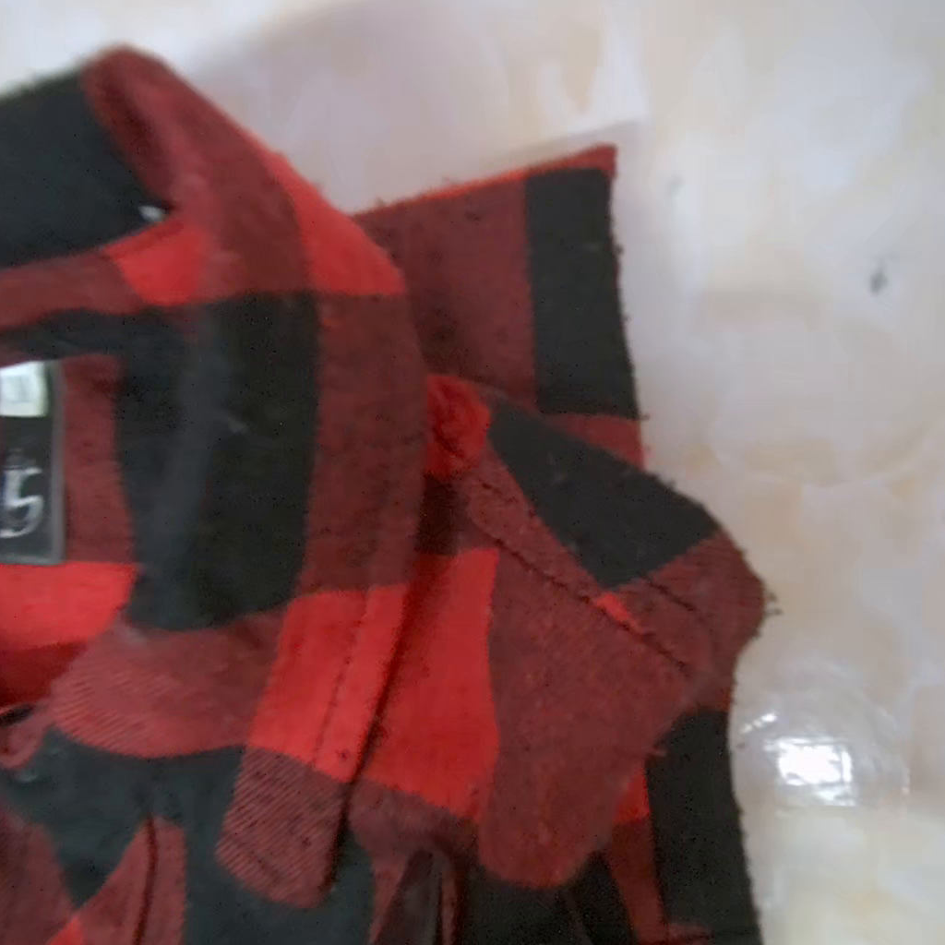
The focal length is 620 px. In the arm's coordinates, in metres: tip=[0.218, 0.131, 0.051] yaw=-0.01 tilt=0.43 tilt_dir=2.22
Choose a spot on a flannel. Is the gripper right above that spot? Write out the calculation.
Flannel: at (265, 651)
Spot straight below the gripper: (466, 886)
Gap right in the image ≈ -0.031 m
Gap up in the image ≈ 0.032 m
Image right, in the arm's axes = (cos(yaw), sin(yaw)) = (cos(-0.01), sin(-0.01)) = (1.000, -0.010)
Image up, in the arm's axes = (-sin(yaw), cos(yaw)) = (0.010, 1.000)
Move = gap right * image right + gap up * image up = -0.031 * (1.000, -0.010) + 0.032 * (0.010, 1.000) = (-0.031, 0.032) m
Goal = tip + move = (0.218, 0.131) + (-0.031, 0.032) = (0.187, 0.163) m
Length of the move = sqrt((-0.031)^2 + 0.032^2) = 0.045 m
Lined up (within 0.02 m)? 0.045 >= 0.02, so no
